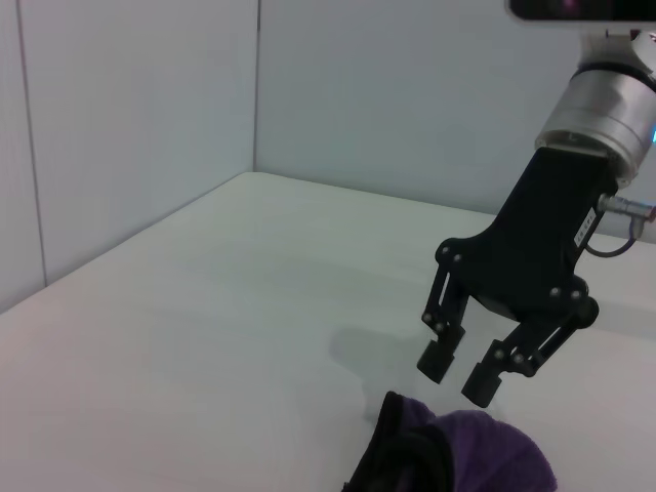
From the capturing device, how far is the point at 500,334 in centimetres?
51.5

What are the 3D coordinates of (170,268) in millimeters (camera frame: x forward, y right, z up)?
(566, -136, -17)

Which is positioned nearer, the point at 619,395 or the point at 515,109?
the point at 619,395

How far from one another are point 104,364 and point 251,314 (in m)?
0.123

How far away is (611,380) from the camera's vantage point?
0.469m

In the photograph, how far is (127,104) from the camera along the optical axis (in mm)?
569

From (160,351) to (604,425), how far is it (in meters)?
0.307

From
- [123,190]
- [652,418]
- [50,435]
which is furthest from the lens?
[123,190]

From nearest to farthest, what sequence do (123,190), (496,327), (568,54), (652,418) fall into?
(652,418)
(496,327)
(123,190)
(568,54)

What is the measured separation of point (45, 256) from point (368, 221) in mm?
349

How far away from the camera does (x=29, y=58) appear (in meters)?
0.452

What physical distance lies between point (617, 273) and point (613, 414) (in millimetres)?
261

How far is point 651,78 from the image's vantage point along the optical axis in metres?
0.350

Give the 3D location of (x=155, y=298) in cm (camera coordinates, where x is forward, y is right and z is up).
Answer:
(51.4, -13.6, -4.1)

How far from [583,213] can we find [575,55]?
0.426 metres

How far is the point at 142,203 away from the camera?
0.628 meters

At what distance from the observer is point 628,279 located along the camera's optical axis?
64.1cm

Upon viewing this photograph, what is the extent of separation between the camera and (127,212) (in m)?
0.606

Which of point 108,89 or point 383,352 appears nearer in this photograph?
point 383,352

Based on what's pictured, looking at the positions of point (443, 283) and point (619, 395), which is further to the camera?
point (619, 395)

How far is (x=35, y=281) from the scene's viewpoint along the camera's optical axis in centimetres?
50.8

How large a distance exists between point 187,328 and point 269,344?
6.5 cm

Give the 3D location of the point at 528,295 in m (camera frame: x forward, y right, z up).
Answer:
(0.331, 0.109, -0.025)
